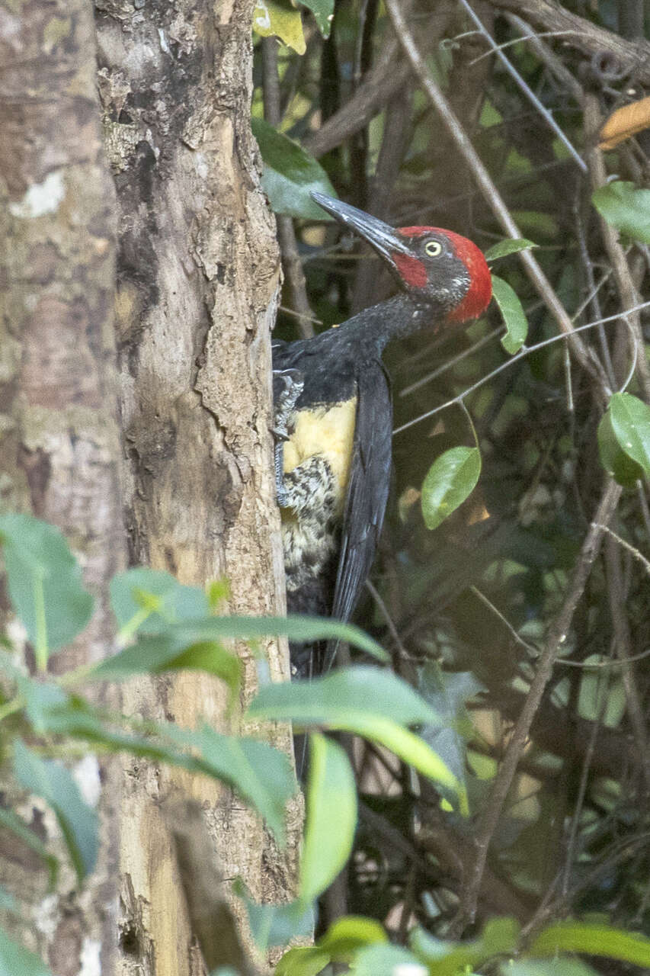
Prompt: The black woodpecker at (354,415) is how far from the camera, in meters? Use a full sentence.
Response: The black woodpecker at (354,415) lies at roughly 0.938 meters from the camera.

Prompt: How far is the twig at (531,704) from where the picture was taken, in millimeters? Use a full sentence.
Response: In camera coordinates, the twig at (531,704) has a depth of 883 millimeters.

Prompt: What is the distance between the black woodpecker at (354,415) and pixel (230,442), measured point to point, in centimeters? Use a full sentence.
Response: In the real scene, the black woodpecker at (354,415) and pixel (230,442) are separated by 23.2 centimeters, point to point.

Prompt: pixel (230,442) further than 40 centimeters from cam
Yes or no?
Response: yes

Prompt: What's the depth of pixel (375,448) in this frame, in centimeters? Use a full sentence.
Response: From the viewpoint of this photo, pixel (375,448) is 93.3 centimeters away.

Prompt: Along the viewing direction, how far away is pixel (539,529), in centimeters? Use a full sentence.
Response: From the lens, pixel (539,529) is about 107.6 centimeters away.

